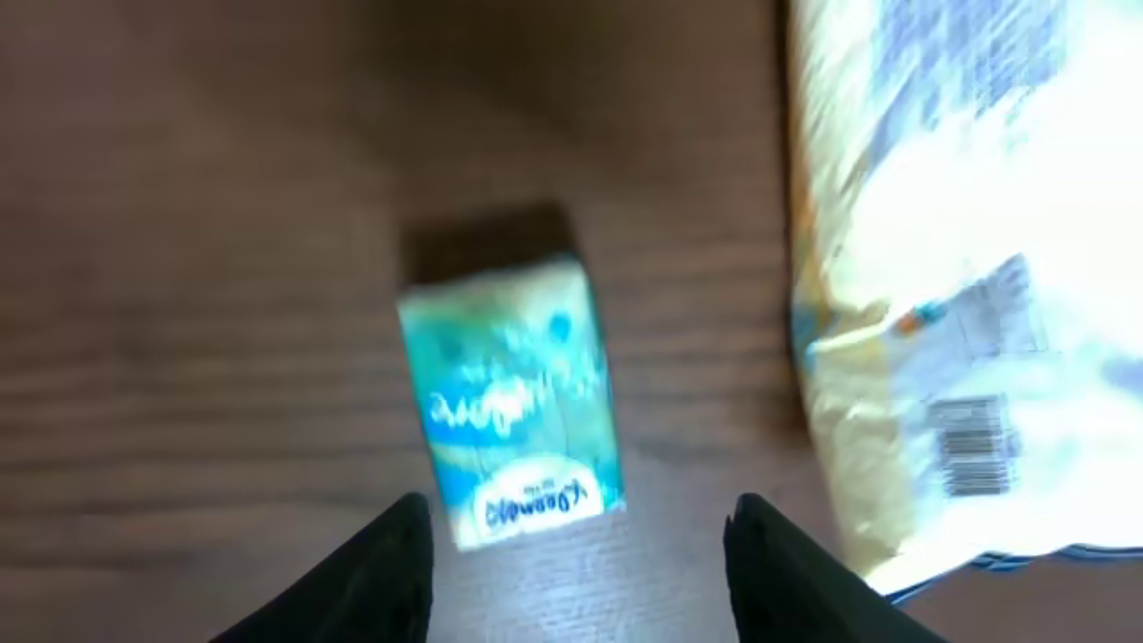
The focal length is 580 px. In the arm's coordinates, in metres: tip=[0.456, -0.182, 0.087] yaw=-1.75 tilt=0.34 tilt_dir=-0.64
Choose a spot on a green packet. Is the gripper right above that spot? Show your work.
Green packet: at (502, 327)
Spot straight below the gripper: (540, 424)
Offset right in the image ≈ -0.010 m
Offset up in the image ≈ 0.025 m
Image right, in the arm's axes = (cos(yaw), sin(yaw)) = (cos(-1.75), sin(-1.75)) = (-0.178, -0.984)
Image up, in the arm's axes = (-sin(yaw), cos(yaw)) = (0.984, -0.178)
Move = offset right * image right + offset up * image up = -0.010 * (-0.178, -0.984) + 0.025 * (0.984, -0.178) = (0.026, 0.005) m
Goal = tip + move = (0.456, -0.182) + (0.026, 0.005) = (0.482, -0.177) m
Length of the move = sqrt(0.026^2 + 0.005^2) = 0.026 m
Lined up (within 0.02 m)? 0.026 >= 0.02, so no
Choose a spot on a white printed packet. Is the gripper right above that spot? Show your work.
White printed packet: at (967, 109)
Spot straight below the gripper: (540, 424)
Offset right in the image ≈ 0.110 m
Offset up in the image ≈ 0.082 m
Image right, in the arm's axes = (cos(yaw), sin(yaw)) = (cos(-1.75), sin(-1.75)) = (-0.178, -0.984)
Image up, in the arm's axes = (-sin(yaw), cos(yaw)) = (0.984, -0.178)
Move = offset right * image right + offset up * image up = 0.110 * (-0.178, -0.984) + 0.082 * (0.984, -0.178) = (0.061, -0.123) m
Goal = tip + move = (0.456, -0.182) + (0.061, -0.123) = (0.517, -0.305) m
Length of the move = sqrt(0.061^2 + (-0.123)^2) = 0.137 m
Lined up (within 0.02 m)? 0.137 >= 0.02, so no
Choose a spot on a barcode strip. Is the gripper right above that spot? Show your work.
Barcode strip: at (970, 420)
Spot straight below the gripper: (540, 424)
Offset right in the image ≈ 0.112 m
Offset up in the image ≈ 0.001 m
Image right, in the arm's axes = (cos(yaw), sin(yaw)) = (cos(-1.75), sin(-1.75)) = (-0.178, -0.984)
Image up, in the arm's axes = (-sin(yaw), cos(yaw)) = (0.984, -0.178)
Move = offset right * image right + offset up * image up = 0.112 * (-0.178, -0.984) + 0.001 * (0.984, -0.178) = (-0.019, -0.110) m
Goal = tip + move = (0.456, -0.182) + (-0.019, -0.110) = (0.437, -0.292) m
Length of the move = sqrt((-0.019)^2 + (-0.110)^2) = 0.112 m
Lined up (within 0.02 m)? 0.112 >= 0.02, so no
